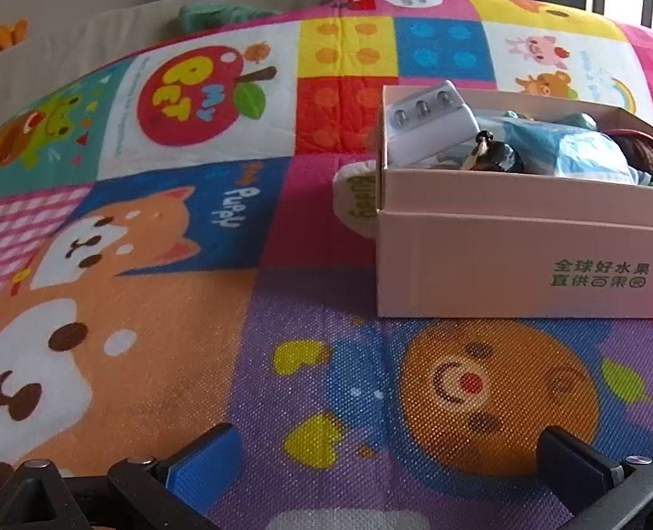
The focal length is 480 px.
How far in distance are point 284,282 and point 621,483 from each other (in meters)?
0.187

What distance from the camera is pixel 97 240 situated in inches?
11.98

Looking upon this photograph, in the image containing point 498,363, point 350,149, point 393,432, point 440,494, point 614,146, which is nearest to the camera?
point 440,494

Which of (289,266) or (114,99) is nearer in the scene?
(289,266)

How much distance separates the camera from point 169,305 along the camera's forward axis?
0.227 metres

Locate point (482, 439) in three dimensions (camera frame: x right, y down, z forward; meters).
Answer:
(0.052, 0.059, 0.148)

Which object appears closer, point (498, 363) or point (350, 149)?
point (498, 363)

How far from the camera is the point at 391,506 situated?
0.426ft

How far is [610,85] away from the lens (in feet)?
1.428

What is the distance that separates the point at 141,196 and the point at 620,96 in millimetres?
492

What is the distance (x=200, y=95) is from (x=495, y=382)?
40.0 cm

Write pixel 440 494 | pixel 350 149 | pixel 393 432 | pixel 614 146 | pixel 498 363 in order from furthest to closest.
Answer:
pixel 350 149
pixel 614 146
pixel 498 363
pixel 393 432
pixel 440 494

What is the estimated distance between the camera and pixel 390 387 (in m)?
0.173

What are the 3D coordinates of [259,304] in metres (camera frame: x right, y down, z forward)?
(-0.032, 0.018, 0.224)

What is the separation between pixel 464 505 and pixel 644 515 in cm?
6.9

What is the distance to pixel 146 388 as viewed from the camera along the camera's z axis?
0.586 ft

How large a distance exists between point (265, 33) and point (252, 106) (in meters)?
0.105

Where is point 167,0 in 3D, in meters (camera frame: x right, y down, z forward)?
(-0.417, -0.672, 1.022)

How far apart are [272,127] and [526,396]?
13.64 inches

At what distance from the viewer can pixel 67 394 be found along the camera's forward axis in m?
0.177

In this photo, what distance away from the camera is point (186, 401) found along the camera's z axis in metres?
0.172

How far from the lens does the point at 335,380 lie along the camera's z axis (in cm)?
17.8

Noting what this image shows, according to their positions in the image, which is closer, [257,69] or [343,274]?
[343,274]
